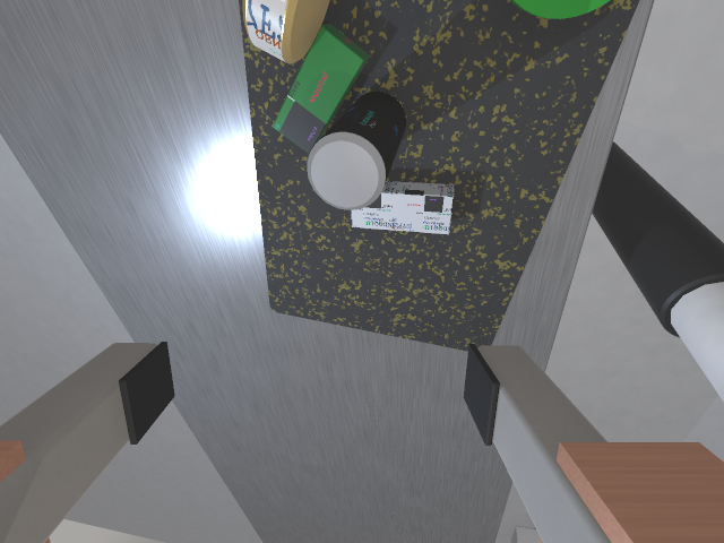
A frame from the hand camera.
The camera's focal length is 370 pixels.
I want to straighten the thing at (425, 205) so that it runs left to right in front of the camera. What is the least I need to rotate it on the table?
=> 2°.
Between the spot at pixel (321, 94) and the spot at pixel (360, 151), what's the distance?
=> 121 millimeters.
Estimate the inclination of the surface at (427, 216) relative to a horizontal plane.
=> 0°.
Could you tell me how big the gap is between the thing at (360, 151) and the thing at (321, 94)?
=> 9 millimeters.
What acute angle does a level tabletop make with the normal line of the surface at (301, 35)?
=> 0°.
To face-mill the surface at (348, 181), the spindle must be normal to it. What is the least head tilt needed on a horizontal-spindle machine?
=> 90°.
